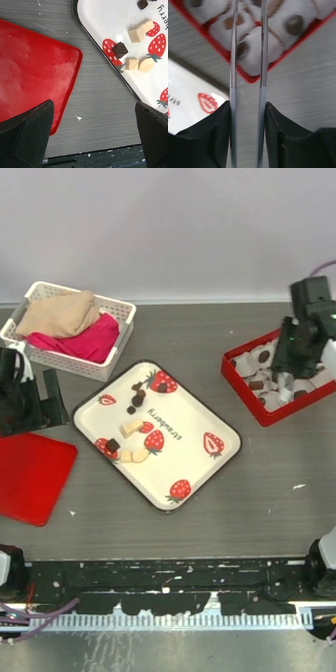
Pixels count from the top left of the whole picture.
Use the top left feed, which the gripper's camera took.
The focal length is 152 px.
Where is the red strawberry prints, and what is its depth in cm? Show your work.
Pixel: (157, 44)
Edge pixels: (152, 58), (162, 33)
Size in the image = √((162 − 152)² + (58 − 33)²) = 27 px
True size ≈ 5.9 cm
Distance from the camera = focal length × true size / size in the image = 152 × 5.9 / 27 = 33.2 cm
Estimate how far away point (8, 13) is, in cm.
25.4
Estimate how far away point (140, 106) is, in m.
0.13
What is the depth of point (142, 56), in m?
0.35
